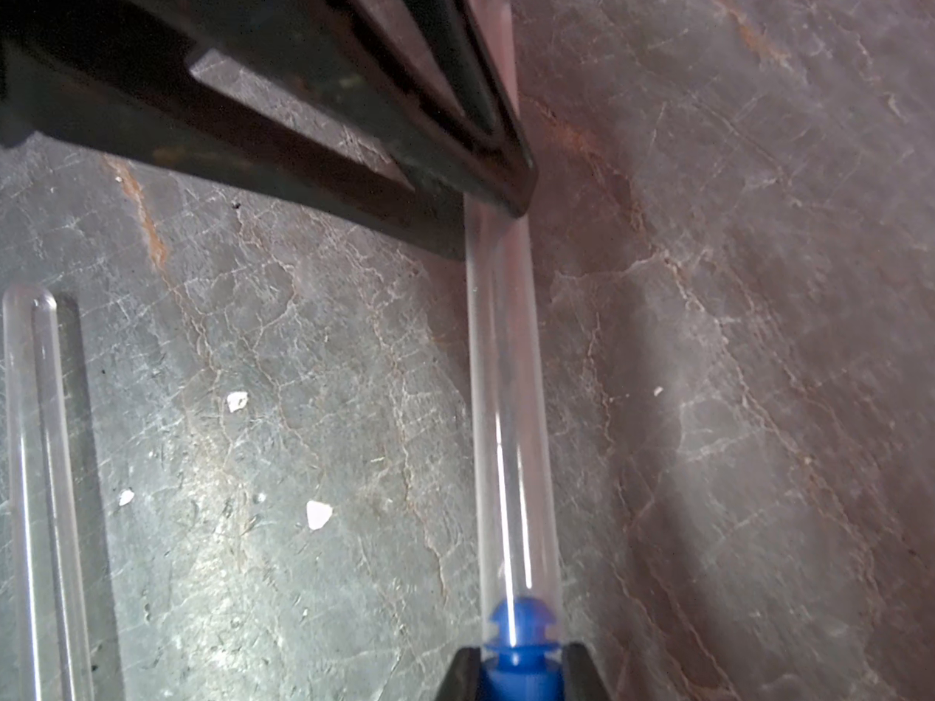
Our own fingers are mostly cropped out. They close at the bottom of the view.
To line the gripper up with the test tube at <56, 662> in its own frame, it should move 13.9 cm to the left and 4.5 cm down.
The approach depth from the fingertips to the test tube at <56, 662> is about 3.7 cm.
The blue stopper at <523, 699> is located 1.1 cm from the end effector's fingertips.
